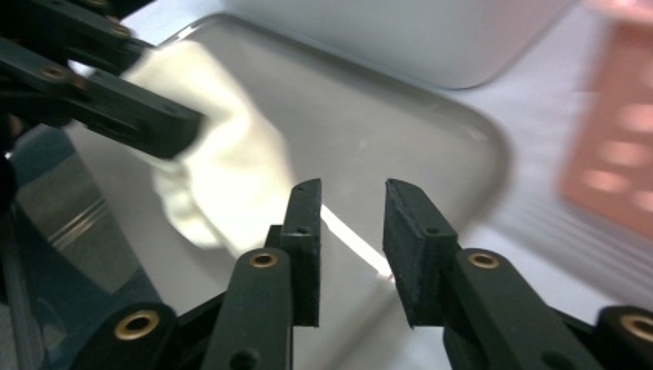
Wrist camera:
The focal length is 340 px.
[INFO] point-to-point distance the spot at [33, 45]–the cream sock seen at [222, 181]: 9.4 cm
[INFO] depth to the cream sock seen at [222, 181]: 12.8 cm
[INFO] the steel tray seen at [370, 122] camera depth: 19.0 cm
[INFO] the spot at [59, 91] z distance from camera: 9.3 cm
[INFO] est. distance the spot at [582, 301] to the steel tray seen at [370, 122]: 12.5 cm
